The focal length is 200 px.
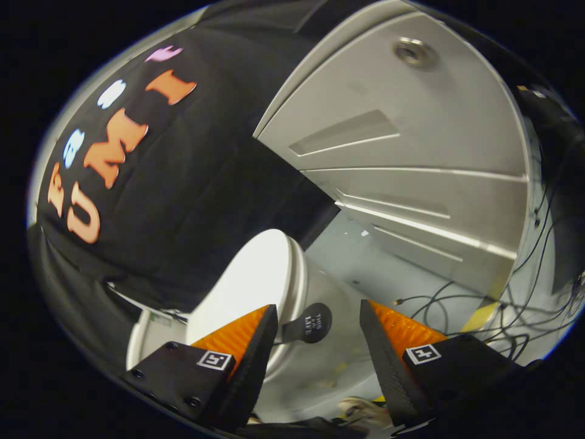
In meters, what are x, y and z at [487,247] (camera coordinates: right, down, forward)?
(0.150, 0.023, 0.097)

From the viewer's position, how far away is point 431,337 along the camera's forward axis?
0.070 metres

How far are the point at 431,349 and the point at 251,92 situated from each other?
79.1 cm

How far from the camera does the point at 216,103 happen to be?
532mm

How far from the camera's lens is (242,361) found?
2.79 inches

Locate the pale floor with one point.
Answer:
(360, 256)

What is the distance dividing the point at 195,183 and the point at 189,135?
0.619ft

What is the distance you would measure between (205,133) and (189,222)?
349 mm

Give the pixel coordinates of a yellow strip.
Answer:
[478, 317]

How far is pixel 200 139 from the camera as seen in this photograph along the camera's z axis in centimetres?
56.3

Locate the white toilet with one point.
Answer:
(311,366)

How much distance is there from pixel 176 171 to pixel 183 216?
0.581 feet

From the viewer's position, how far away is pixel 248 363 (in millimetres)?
70

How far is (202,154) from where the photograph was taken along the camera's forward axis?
1.919ft

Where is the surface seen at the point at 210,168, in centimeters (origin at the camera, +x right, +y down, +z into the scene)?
(-27.7, -19.5, 61.2)

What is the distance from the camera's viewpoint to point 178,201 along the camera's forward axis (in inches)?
23.88

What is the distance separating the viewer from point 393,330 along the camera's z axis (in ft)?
0.286
